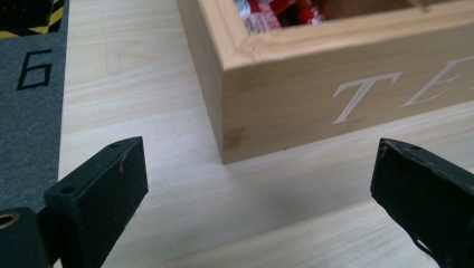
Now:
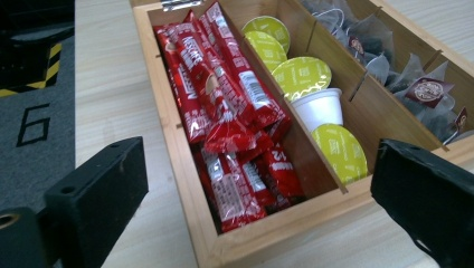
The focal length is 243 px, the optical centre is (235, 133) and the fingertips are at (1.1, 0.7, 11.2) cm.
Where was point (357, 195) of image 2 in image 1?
[443, 16]
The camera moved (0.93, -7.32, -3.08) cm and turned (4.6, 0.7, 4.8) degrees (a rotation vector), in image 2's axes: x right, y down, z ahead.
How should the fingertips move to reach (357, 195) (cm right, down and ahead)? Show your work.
Match in image 1: (443, 16)
Lens distortion: small
With the camera's turn undone = (443, 16) rotated by (-4.6, -0.7, -4.8) degrees = (421, 24)
Shift in y = 24 − 195 = -171 px
Pixels from centre = 24 − 133 = -109 px
Depth = (focal length × move down − pixels from centre × move ahead) ÷ shift = (243 × (-7.32) − (-109) × (-3.08)) ÷ (-171) = (-1778.76 − 335.72) ÷ (-171) = -2114.48 ÷ (-171) = 12.4 cm
Right of the camera = (x − centre x) × depth ÷ focal length = (357 − 235) × 12.4 ÷ 243 = 6.2 cm
Down from the camera = (y − centre y) × depth ÷ focal length = (195 − 133) × 12.4 ÷ 243 = 3.2 cm
Offset = (right, down, depth) − fingertips = (6.2, 3.2, 12.4) − (1.1, 0.7, 11.2) = (5.1, 2.5, 1.2) cm
If I closed now, would that point be between the fingertips? no
